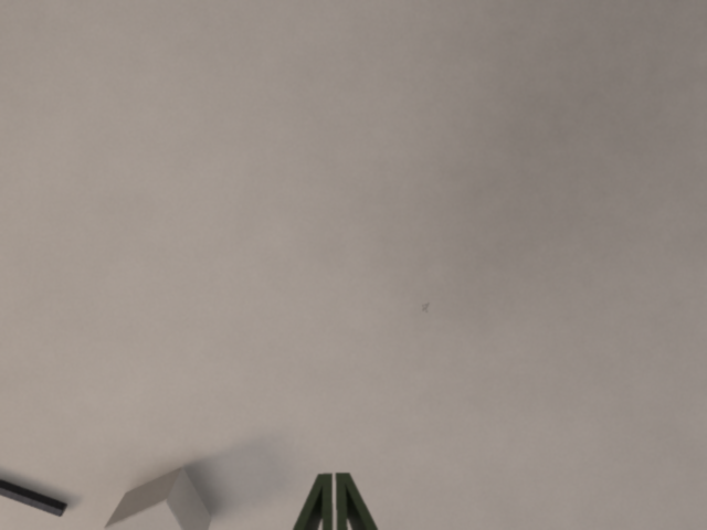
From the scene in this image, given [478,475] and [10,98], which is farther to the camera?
[478,475]

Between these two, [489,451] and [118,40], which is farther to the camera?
[489,451]

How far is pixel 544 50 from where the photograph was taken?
0.737 feet

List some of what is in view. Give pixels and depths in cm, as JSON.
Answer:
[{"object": "cube", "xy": [161, 506], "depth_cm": 22.0}, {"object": "hex key", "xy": [32, 498], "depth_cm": 23.9}]

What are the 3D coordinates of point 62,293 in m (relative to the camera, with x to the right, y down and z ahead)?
(-0.110, 0.011, 0.231)

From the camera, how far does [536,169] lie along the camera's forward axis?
0.232 m

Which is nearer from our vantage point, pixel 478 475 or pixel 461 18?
pixel 461 18

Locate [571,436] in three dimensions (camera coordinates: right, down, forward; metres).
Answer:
(0.089, 0.070, 0.250)

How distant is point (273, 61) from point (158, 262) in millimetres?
86

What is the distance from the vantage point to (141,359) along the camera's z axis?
237 millimetres

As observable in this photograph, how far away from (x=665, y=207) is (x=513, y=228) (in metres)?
0.060

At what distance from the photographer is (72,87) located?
22.0cm

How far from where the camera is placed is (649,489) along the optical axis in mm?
255

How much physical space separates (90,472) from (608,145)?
0.238 m

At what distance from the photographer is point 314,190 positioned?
229 mm

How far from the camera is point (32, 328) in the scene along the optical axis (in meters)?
0.233

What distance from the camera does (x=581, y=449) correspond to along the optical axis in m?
0.251

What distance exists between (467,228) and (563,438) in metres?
0.096
